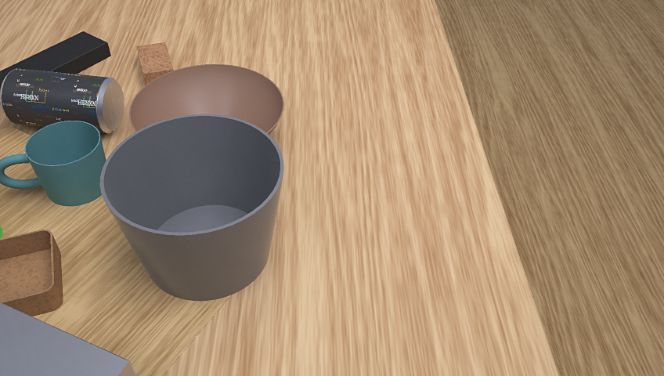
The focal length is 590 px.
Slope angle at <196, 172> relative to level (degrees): 81 deg
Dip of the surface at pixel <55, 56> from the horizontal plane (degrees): 0 deg
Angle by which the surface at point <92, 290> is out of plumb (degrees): 90 deg
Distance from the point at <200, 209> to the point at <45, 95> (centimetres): 23 cm
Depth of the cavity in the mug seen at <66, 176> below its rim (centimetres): 6 cm
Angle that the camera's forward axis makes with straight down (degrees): 46 deg
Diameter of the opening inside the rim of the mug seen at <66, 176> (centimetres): 7 cm
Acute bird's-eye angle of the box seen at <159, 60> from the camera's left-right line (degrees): 70 deg
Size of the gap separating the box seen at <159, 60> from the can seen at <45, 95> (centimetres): 6 cm
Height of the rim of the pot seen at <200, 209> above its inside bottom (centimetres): 11 cm
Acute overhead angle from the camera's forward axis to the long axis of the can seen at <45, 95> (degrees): 85 deg
